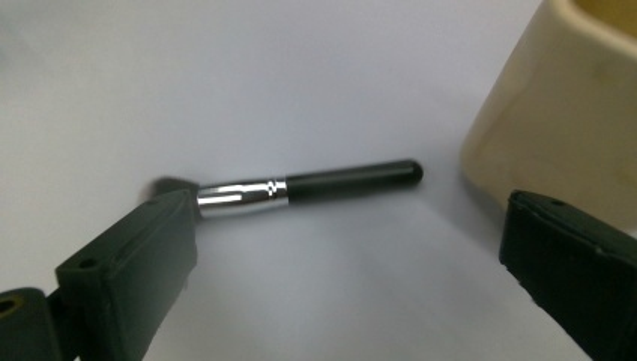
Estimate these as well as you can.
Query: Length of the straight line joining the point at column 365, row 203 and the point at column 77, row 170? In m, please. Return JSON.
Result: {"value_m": 0.196}
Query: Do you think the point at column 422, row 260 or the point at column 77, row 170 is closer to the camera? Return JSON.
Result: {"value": "point at column 422, row 260"}
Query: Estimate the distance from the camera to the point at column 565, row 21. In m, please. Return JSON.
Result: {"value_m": 0.099}
